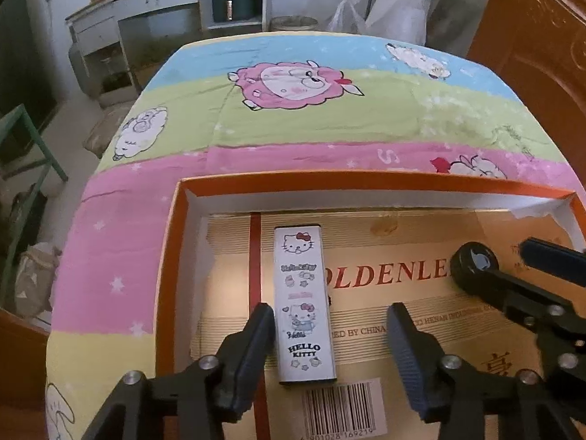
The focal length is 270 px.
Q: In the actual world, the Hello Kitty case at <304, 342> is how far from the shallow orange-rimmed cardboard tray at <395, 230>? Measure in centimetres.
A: I get 9 centimetres.
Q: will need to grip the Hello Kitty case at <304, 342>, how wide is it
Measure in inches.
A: About 1 inch, judging by the image.
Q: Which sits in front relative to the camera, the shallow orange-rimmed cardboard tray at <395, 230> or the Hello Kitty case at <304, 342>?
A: The Hello Kitty case is nearer the lens.
